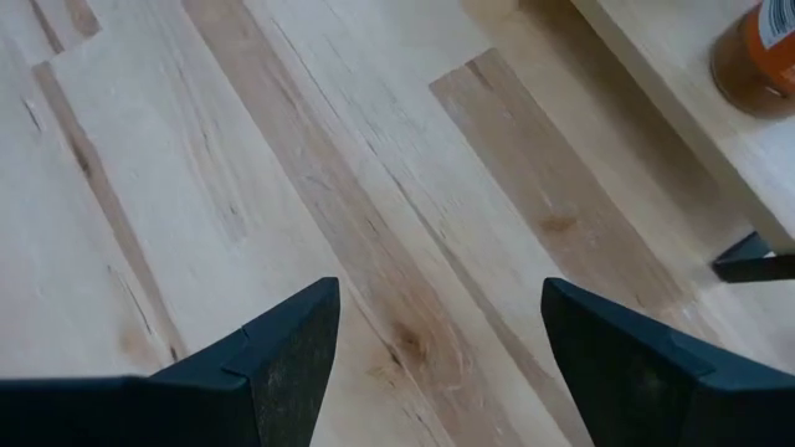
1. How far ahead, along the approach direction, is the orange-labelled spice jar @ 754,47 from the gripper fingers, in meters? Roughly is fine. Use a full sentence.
Looking down the gripper's axis, the fingertips are behind the orange-labelled spice jar @ 754,47 by 0.06 meters.
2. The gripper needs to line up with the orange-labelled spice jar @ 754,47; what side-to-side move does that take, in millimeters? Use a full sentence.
The sideways correction needed to align the end effector with the orange-labelled spice jar @ 754,47 is 116 millimeters right.
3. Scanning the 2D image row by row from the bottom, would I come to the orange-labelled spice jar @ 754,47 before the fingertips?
No.
